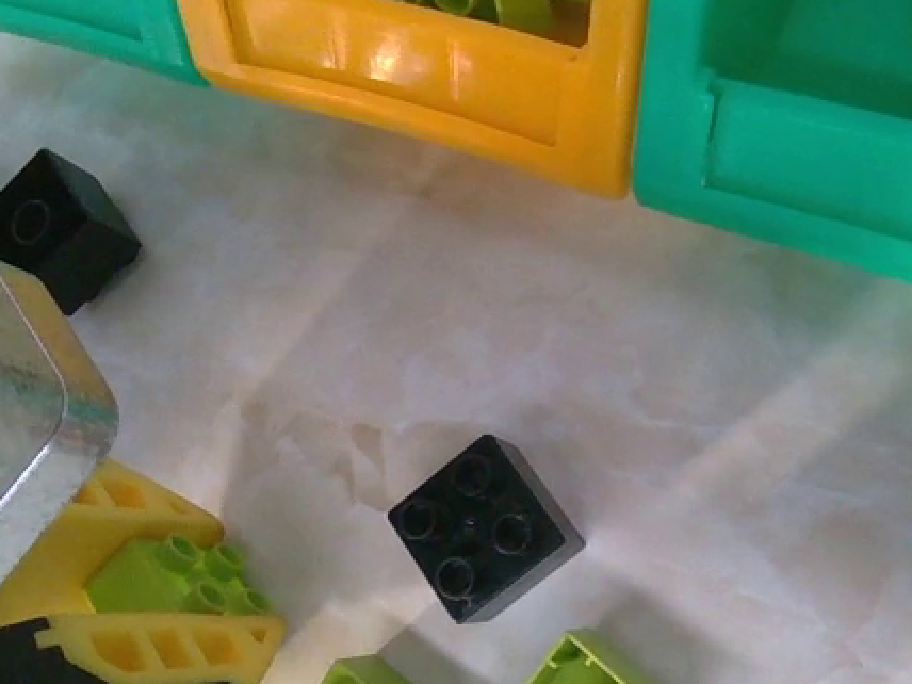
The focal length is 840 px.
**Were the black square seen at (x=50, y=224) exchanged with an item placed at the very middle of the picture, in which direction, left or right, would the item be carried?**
left

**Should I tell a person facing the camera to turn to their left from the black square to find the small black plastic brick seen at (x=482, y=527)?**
yes

